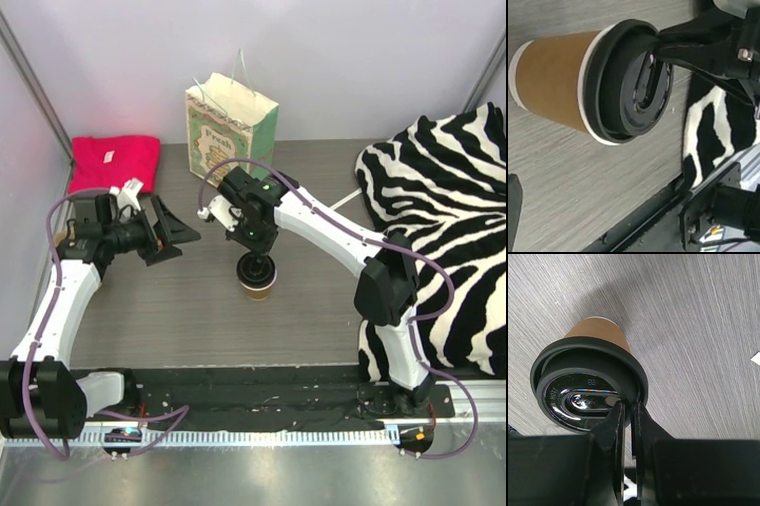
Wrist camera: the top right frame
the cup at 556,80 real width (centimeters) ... 8.0
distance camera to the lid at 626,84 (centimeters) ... 28.2
